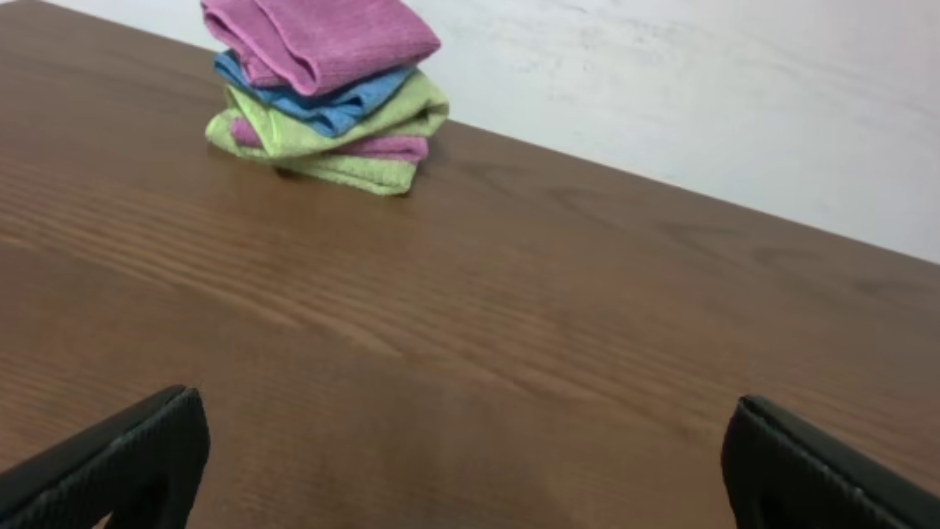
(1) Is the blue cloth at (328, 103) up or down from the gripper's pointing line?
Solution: down
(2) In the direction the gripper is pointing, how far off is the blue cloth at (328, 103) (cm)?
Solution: around 34.3 centimeters
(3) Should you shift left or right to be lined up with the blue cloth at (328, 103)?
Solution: left
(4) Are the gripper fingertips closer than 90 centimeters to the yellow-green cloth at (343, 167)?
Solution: yes
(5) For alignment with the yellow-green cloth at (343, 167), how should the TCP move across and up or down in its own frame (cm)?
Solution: 9.5 centimeters left and 8.8 centimeters down
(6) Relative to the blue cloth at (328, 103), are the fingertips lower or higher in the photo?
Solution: lower
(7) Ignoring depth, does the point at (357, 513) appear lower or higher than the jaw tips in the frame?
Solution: lower
